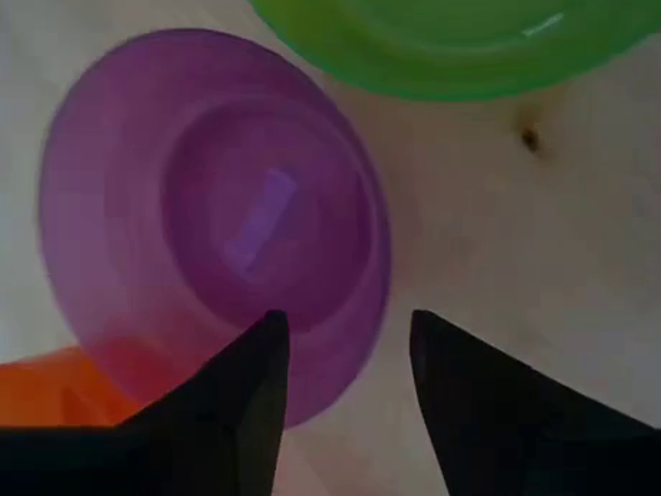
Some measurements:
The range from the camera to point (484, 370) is 7.5 centimeters.
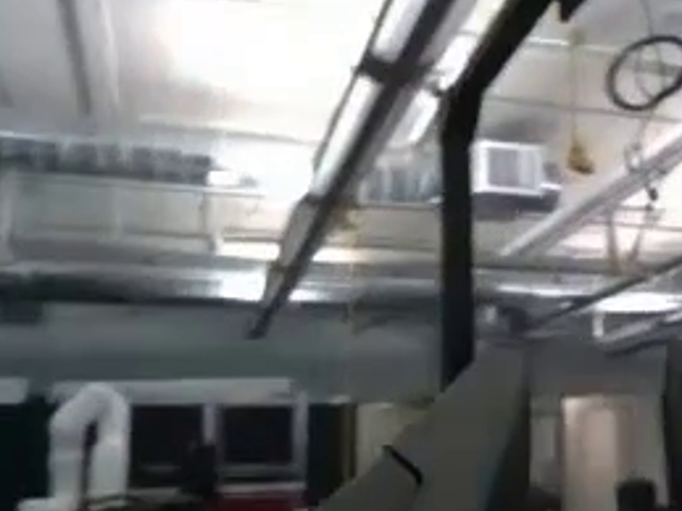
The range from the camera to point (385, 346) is 574.6 centimeters.
